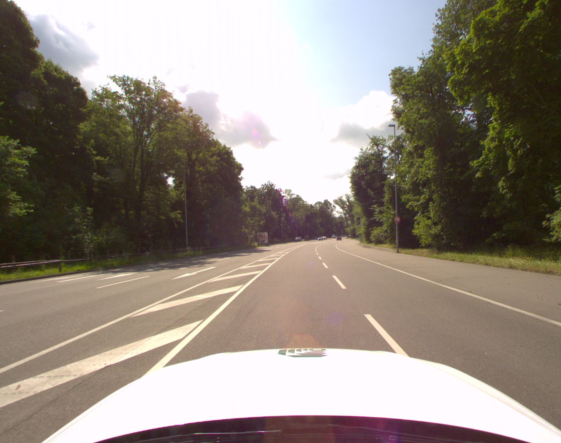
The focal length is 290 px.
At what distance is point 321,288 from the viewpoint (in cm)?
858

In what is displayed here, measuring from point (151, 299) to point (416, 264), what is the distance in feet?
43.4

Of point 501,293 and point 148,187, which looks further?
point 148,187

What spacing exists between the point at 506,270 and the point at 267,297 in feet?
35.5

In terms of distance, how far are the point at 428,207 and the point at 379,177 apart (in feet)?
70.9

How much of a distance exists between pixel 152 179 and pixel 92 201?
2000cm

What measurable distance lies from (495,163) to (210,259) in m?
20.9

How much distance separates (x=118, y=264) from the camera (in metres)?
19.0

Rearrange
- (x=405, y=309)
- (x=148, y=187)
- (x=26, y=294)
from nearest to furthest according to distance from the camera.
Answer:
(x=405, y=309) < (x=26, y=294) < (x=148, y=187)

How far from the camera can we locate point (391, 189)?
128ft

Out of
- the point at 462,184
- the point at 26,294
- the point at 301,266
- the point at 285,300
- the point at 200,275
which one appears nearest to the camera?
the point at 285,300

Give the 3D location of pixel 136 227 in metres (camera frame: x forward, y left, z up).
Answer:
(30.58, 14.35, -0.66)

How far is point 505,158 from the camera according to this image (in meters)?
15.0

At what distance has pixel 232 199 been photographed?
43.3m

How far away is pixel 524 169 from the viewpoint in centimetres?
1539

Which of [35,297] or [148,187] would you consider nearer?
[35,297]

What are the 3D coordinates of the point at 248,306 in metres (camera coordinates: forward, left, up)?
(6.55, 0.70, -1.89)

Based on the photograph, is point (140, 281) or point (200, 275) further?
point (200, 275)

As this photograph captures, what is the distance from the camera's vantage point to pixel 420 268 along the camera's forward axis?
43.7ft

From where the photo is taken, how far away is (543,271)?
10.8 m

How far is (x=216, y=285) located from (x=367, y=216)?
44.2 metres

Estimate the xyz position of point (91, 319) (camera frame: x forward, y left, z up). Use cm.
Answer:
(598, 371, -193)

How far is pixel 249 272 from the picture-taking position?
42.5 ft
